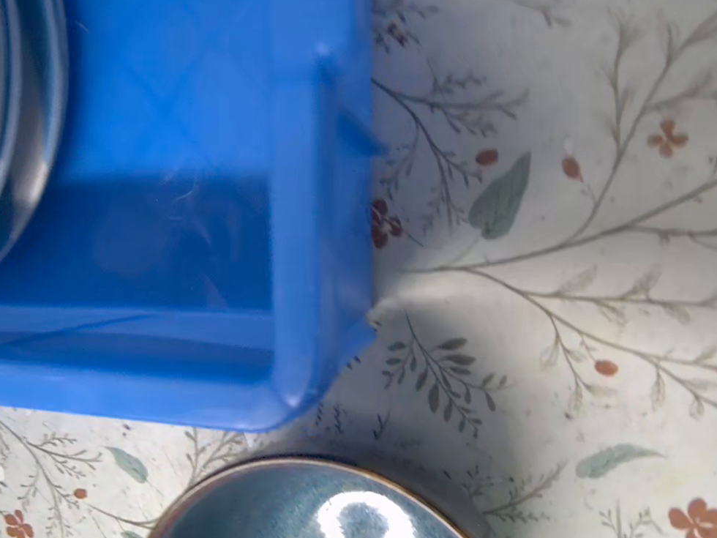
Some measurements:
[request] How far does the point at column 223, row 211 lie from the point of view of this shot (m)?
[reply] 0.22 meters
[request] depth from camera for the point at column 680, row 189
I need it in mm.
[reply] 170 millimeters
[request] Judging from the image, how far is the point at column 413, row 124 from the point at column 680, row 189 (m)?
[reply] 0.10 meters
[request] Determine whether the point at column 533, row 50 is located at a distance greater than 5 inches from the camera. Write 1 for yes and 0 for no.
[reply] 1
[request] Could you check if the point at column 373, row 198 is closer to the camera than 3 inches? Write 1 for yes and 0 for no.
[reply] 0
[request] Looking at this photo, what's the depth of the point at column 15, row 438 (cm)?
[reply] 27 centimeters
